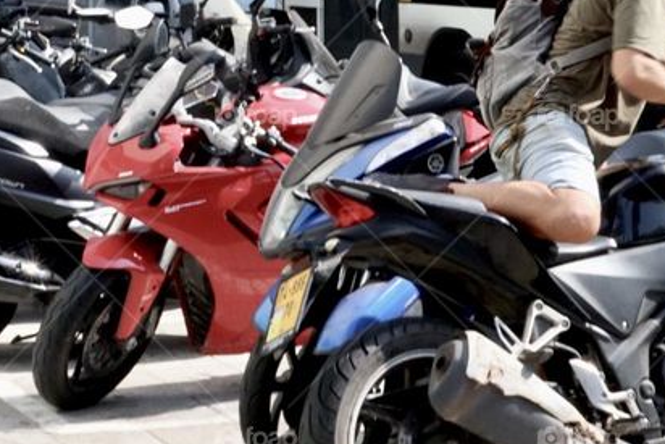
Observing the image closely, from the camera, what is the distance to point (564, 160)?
5269mm

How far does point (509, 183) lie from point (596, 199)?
0.72 ft

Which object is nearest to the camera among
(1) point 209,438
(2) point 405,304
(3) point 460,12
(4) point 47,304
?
(2) point 405,304

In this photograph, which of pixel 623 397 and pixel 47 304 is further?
pixel 47 304

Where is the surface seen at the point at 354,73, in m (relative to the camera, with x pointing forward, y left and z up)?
(5.27, -0.06, 0.38)

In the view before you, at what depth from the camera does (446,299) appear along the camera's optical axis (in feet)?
16.8

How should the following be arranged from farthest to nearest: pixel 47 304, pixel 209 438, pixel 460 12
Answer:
pixel 460 12, pixel 47 304, pixel 209 438

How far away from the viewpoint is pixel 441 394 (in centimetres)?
484

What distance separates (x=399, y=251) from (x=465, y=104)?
1.90 metres

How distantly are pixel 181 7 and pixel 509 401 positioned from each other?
3.18 m

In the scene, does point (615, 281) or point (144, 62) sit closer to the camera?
point (615, 281)

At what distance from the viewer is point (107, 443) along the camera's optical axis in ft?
21.2

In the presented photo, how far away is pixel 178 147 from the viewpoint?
665cm

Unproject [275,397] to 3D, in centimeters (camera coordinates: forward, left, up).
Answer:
(575, 16, -48)

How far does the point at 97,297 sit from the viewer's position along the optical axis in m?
6.71

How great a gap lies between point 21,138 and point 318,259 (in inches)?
118

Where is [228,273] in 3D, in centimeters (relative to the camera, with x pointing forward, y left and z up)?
(674, 34, -17)

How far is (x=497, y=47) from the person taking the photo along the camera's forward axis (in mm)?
5659

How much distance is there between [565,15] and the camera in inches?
220

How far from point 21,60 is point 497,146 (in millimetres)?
4253

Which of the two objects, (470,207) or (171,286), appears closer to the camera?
(470,207)

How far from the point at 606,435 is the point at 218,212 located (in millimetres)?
1885

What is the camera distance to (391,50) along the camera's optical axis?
17.4 feet
